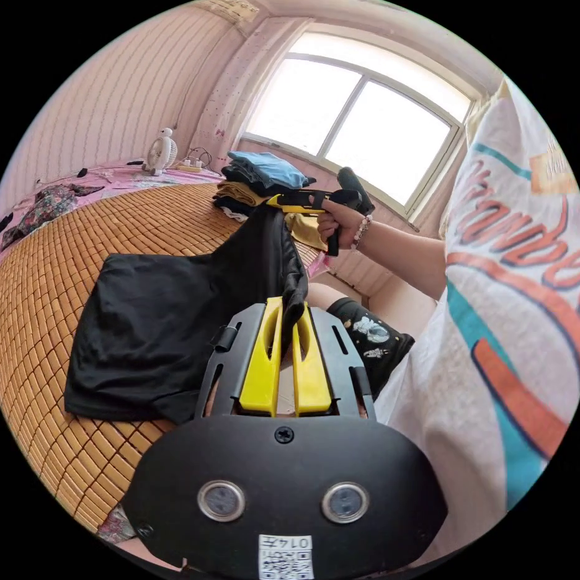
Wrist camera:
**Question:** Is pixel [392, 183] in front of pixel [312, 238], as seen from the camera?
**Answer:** nope

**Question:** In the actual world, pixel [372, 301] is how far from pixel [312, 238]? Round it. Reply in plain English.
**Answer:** I'd say 126 cm.

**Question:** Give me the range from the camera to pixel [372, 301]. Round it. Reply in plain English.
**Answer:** Maybe 166 cm.

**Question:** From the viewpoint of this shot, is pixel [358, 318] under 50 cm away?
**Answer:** yep

